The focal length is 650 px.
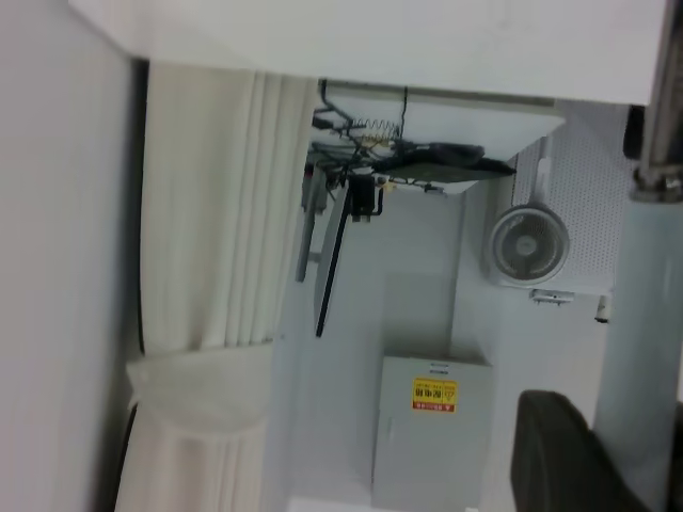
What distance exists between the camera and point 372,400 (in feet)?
8.87

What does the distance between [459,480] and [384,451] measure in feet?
1.06

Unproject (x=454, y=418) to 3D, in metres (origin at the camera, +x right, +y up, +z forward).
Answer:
(0.485, -0.647, 2.673)

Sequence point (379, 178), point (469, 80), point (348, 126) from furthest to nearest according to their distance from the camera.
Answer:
1. point (379, 178)
2. point (348, 126)
3. point (469, 80)

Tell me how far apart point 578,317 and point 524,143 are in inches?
59.81

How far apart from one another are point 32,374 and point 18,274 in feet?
0.33

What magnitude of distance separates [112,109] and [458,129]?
0.75 metres

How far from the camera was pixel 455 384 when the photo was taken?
8.757 feet

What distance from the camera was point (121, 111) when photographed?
0.71 m

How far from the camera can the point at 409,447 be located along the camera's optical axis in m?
2.69

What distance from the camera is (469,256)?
8.742ft

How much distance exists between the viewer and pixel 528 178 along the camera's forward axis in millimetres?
2360

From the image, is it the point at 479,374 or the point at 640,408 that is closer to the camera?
the point at 640,408

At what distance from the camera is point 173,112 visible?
0.74 m

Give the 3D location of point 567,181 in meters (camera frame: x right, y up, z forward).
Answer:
(0.848, 0.292, 2.394)

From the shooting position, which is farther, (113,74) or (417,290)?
(417,290)

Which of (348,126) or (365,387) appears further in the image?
(365,387)

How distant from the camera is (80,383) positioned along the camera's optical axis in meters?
0.68

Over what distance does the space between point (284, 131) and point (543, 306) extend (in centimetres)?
205.0

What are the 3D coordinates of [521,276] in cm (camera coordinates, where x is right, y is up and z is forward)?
(64.0, -5.3, 224.8)

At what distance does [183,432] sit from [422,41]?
49.3cm

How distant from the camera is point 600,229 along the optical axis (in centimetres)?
240.4

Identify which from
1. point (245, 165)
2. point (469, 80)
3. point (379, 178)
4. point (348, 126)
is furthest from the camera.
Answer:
point (379, 178)
